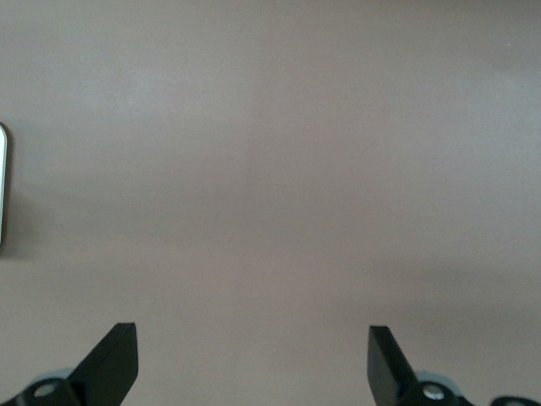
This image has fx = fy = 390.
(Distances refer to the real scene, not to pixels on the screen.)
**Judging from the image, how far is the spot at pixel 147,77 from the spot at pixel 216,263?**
0.29 m

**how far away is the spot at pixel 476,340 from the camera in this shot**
0.60 m

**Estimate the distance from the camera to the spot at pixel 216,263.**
0.60 m

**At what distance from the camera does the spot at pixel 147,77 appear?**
0.57 m

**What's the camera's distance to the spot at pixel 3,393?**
0.65 m

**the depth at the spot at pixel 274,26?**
0.55 m

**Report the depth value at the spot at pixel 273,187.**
0.58 m

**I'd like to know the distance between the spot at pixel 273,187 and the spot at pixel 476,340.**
0.39 m

